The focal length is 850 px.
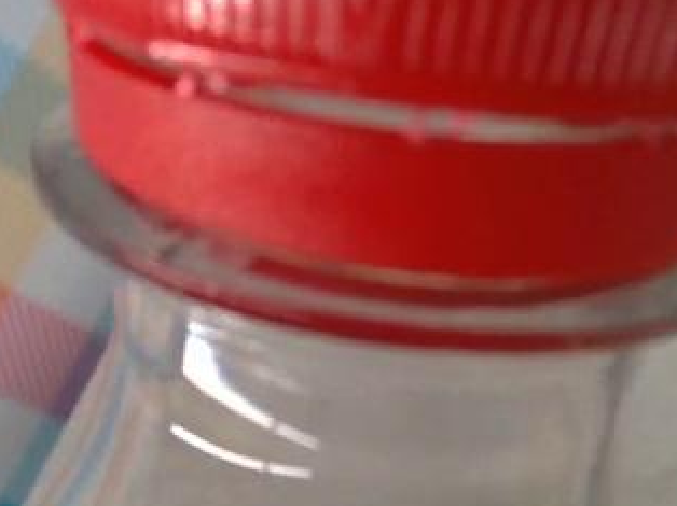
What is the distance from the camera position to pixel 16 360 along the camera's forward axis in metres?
0.717

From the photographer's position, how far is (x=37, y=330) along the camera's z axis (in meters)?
0.727

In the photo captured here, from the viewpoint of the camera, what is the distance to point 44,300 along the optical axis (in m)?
0.726

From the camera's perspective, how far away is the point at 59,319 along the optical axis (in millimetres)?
738

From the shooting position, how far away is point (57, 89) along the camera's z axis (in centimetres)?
70.7
